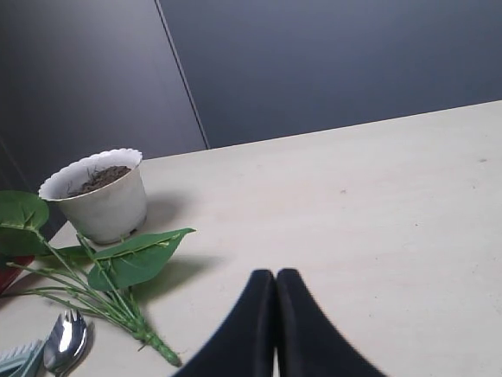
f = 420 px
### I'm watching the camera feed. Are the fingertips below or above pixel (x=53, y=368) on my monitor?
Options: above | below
above

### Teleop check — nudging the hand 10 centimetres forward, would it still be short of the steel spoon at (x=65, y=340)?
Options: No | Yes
Yes

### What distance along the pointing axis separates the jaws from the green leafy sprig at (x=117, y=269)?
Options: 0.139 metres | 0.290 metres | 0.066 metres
0.290 metres

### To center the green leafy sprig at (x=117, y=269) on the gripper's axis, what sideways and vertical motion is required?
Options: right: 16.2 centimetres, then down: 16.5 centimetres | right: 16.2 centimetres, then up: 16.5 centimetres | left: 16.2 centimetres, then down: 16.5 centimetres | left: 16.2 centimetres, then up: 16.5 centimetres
left: 16.2 centimetres, then down: 16.5 centimetres

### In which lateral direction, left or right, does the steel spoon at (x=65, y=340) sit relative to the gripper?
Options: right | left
left

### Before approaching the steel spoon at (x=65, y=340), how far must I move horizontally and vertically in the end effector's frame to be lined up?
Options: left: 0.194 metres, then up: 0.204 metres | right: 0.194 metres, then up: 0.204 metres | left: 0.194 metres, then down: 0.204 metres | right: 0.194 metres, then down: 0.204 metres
left: 0.194 metres, then down: 0.204 metres

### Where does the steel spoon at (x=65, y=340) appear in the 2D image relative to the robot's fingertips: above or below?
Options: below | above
below

